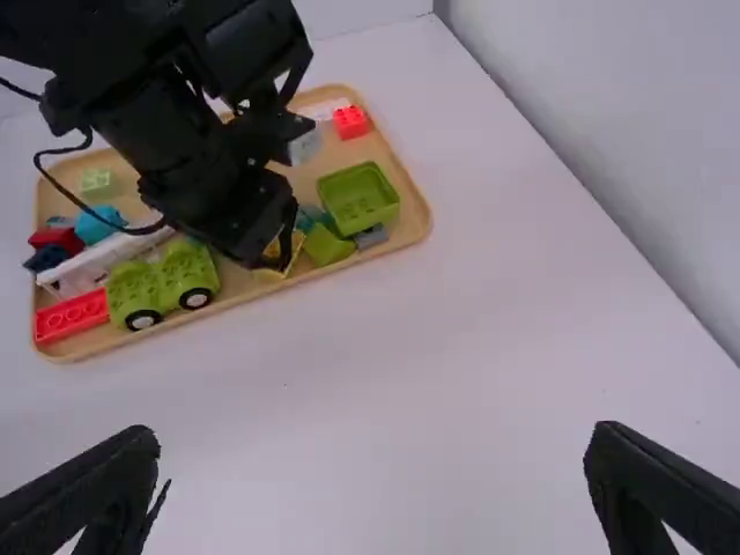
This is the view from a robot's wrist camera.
In the direction the fingers point, how far is the wooden tray at 417,209 ahead of the jaws in centimeters? -> 37.8
Do I correct left or right to get aligned with the wooden tray at 417,209? -> right
